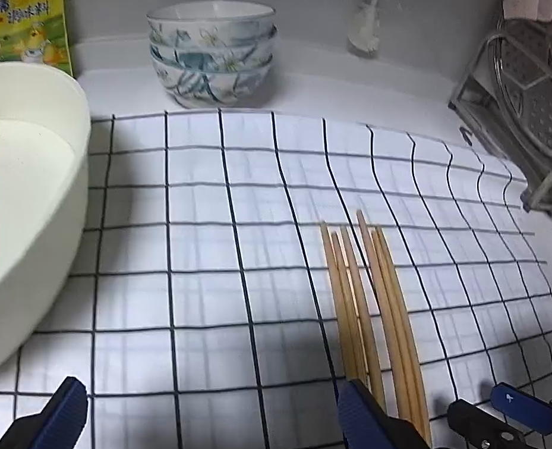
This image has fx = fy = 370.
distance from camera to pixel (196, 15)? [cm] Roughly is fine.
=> 33 cm
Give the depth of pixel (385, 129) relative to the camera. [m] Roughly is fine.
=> 0.35 m
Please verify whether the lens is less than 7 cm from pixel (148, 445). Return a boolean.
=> false
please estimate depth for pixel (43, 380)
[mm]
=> 159 mm
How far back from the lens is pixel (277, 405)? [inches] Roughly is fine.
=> 7 in
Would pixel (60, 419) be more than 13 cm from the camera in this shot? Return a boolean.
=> false
